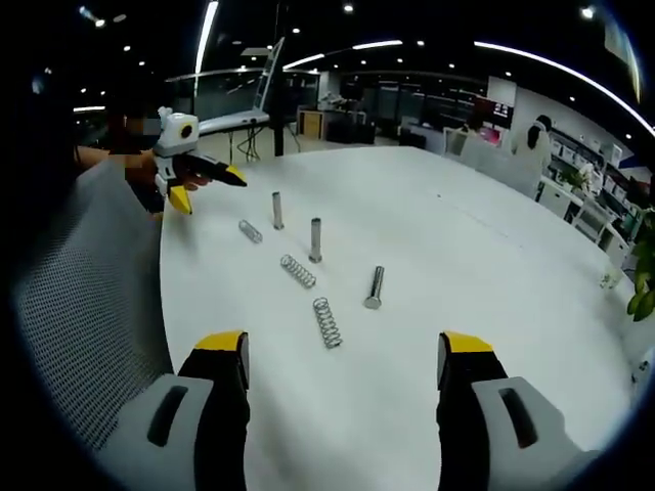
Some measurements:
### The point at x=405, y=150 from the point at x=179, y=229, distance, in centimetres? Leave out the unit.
101.0

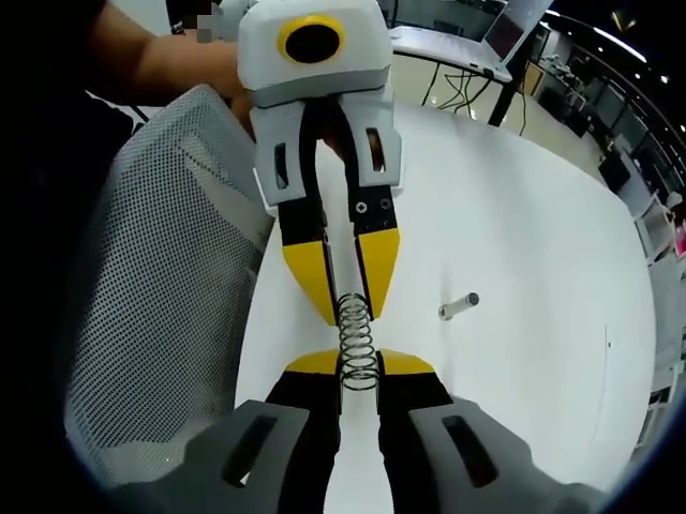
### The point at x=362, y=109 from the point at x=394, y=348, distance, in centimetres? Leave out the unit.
19.4

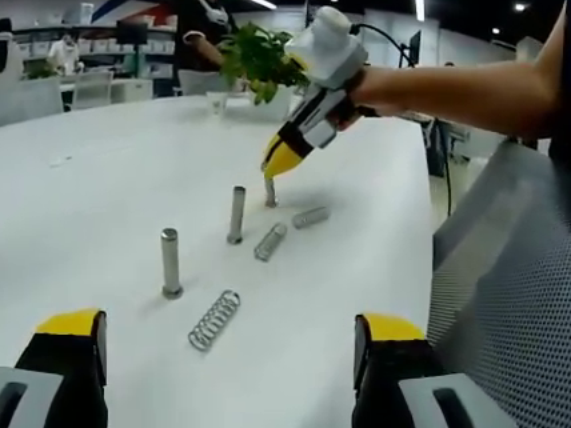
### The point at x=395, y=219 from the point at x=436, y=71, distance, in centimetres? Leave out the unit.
20.8

